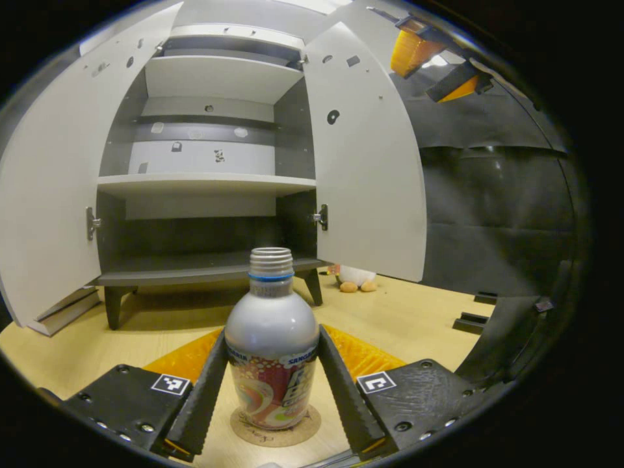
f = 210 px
The tabletop at [418, 321] lies at roughly 37.3 cm from the camera.
Taking depth into account, the spot at pixel [440, 173] and the tabletop at [418, 321] are 76.7 cm apart.
Of the bottle at [272, 351] and the spot at pixel [402, 177], the more distant from the viewpoint is the spot at pixel [402, 177].
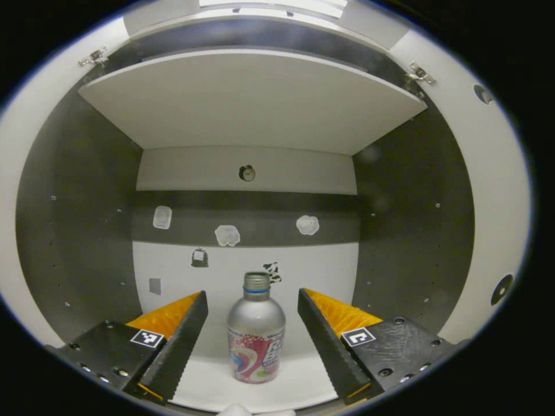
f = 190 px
The spot at pixel [267, 184] lies at roughly 34.1 cm from the camera.
Taking depth into account, the silver bottle at [256, 332] and the spot at pixel [335, 171] are 35.6 cm apart.
Of the silver bottle at [256, 332] and the spot at pixel [272, 244], the more distant from the viewpoint is the spot at pixel [272, 244].
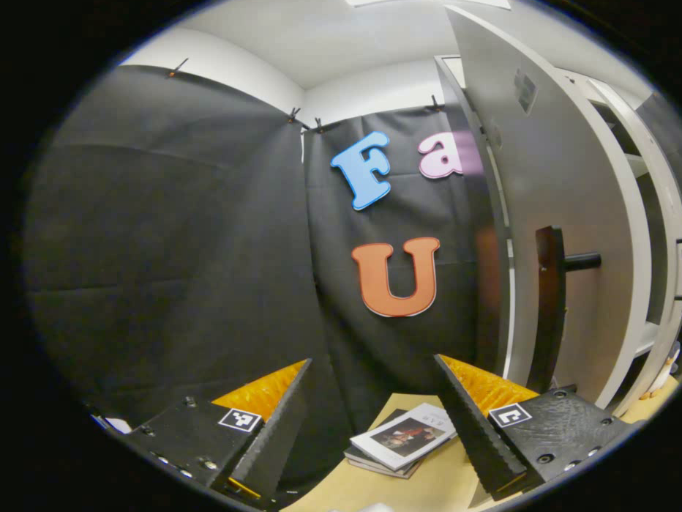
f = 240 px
The spot at pixel [501, 269] lies at roughly 26.1 cm from the camera.
Taking depth into account, the spot at pixel [501, 269] and the spot at pixel [353, 97] are 152.0 cm apart.
Of the spot at pixel [251, 262] and the spot at pixel [353, 97], the more distant from the viewpoint is the spot at pixel [353, 97].
